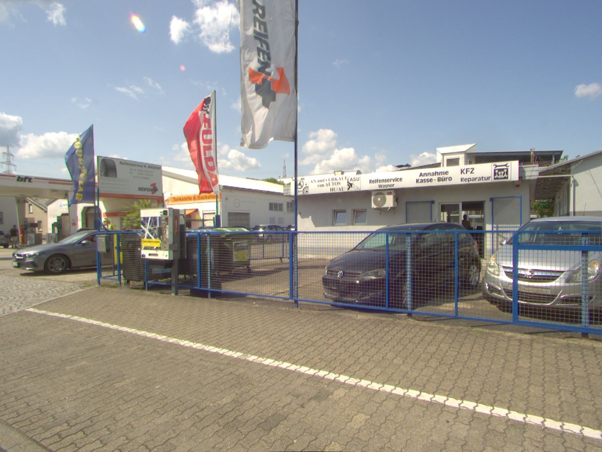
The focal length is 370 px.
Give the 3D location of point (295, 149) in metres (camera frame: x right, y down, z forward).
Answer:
(-0.09, -1.23, 6.24)

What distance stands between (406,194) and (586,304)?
425 inches

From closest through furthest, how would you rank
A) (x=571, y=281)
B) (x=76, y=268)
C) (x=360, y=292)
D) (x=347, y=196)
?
(x=571, y=281)
(x=360, y=292)
(x=76, y=268)
(x=347, y=196)

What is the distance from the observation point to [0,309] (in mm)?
7106

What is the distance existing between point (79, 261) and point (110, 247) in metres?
4.39

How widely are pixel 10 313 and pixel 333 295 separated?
571 centimetres

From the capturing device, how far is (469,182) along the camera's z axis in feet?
41.9

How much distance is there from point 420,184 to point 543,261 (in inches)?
342

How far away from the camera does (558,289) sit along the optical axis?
482 centimetres

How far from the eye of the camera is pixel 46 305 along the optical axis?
7220mm

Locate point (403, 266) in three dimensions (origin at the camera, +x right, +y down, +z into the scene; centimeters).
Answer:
(153, 57, 545)

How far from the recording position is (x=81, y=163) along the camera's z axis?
1708cm

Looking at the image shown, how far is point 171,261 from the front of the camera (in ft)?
25.8

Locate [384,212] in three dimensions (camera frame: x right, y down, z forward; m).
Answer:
(3.46, -0.54, 15.16)

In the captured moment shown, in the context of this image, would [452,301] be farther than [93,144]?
No

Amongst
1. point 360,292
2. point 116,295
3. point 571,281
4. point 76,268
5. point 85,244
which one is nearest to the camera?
point 571,281

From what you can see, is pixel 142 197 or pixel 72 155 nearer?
pixel 142 197

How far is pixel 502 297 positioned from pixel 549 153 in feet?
241

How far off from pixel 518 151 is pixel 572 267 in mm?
73299

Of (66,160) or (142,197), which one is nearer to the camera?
(142,197)

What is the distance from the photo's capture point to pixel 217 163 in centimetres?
1323

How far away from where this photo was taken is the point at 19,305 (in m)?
7.24

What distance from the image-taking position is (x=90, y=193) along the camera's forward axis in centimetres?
1738
